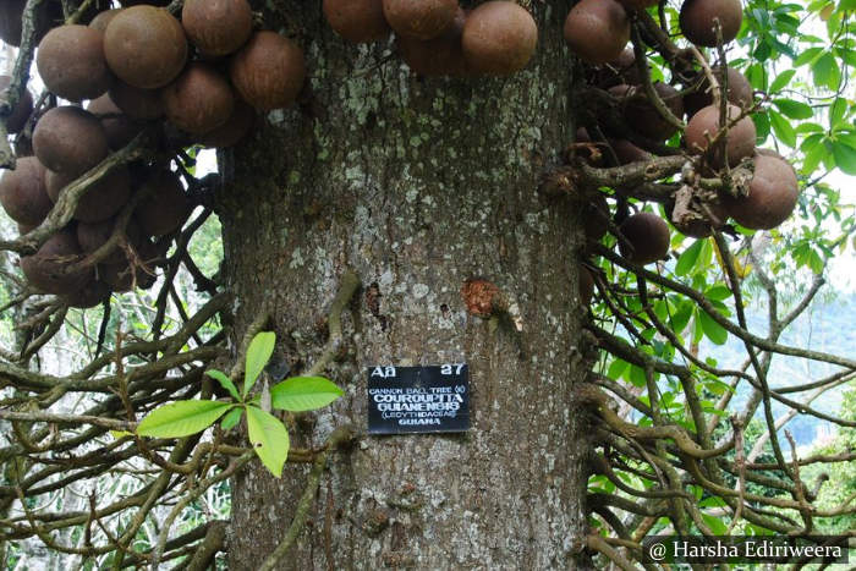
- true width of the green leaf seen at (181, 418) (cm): 5.7
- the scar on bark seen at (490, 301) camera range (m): 2.529
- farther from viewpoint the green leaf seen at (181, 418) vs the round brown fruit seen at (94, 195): round brown fruit
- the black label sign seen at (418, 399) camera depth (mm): 2495
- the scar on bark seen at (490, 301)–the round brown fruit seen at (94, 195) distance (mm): 874
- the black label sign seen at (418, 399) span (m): 0.202
